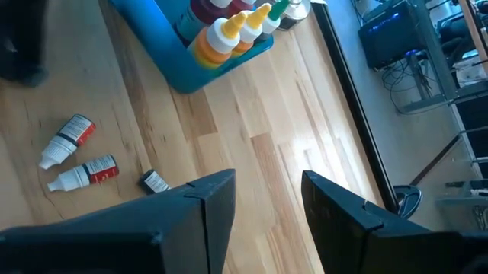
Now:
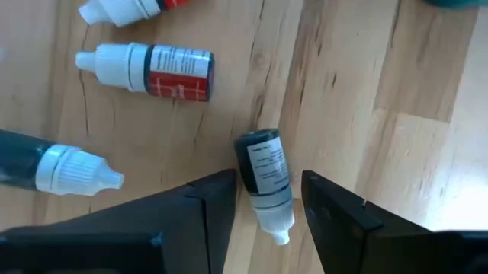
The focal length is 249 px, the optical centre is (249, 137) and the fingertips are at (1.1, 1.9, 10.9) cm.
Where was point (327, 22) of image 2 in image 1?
[148, 117]
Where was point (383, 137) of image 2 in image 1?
[196, 150]
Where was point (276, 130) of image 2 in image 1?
[152, 169]
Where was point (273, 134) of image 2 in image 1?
[151, 170]
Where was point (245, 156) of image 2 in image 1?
[145, 184]
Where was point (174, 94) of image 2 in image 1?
[104, 178]
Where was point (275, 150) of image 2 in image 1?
[156, 175]
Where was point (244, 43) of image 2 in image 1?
[118, 143]
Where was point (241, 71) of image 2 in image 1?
[124, 155]
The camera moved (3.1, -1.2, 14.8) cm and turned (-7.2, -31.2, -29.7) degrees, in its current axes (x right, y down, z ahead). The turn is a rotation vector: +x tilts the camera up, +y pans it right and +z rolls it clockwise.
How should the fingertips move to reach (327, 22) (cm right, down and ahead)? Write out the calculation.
Match in image 1: (148, 117)
Lens distortion: small
Without the rotation = (148, 117) rotated by (7.2, 31.2, 29.7) degrees = (313, 75)
Parallax in y = 75 − 22 = 53 px
Pixels from centre = 75 − 137 = -62 px
Depth = (focal length × move down − pixels from centre × move ahead) / parallax = (249 × (-1.2) − (-62) × 14.8) / 53 = (-298.8 − (-917.6)) / 53 = 618.8 / 53 = 11.7 cm
Right of the camera = (x − centre x) × depth / focal length = (327 − 249) × 11.7 / 249 = 3.7 cm
Down from the camera = (y − centre y) × depth / focal length = (22 − 137) × 11.7 / 249 = -5.4 cm
From the fingertips = (right, down, depth) − fingertips = (3.7, -5.4, 11.7) − (1.1, 1.9, 10.9) = (2.6, -7.3, 0.8) cm
Between the fingers? no
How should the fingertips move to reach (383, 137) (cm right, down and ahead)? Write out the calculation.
Match in image 1: (196, 150)
Lens distortion: small
Without the rotation = (196, 150) rotated by (7.2, 31.2, 29.7) degrees = (338, 126)
Parallax in x = 338 − 383 = -45 px
Pixels from centre = 338 − 249 = 89 px
Depth = (focal length × move right − pixels from centre × move ahead) / parallax = (249 × 3.1 − 89 × 14.8) / (-45) = (771.9 − 1317.2) / (-45) = -545.3 / (-45) = 12.1 cm
Right of the camera = (x − centre x) × depth / focal length = (383 − 249) × 12.1 / 249 = 6.5 cm
Down from the camera = (y − centre y) × depth / focal length = (137 − 137) × 12.1 / 249 = 0.0 cm
From the fingertips = (right, down, depth) − fingertips = (6.5, 0.0, 12.1) − (1.1, 1.9, 10.9) = (5.4, -1.9, 1.2) cm
Between the fingers? no
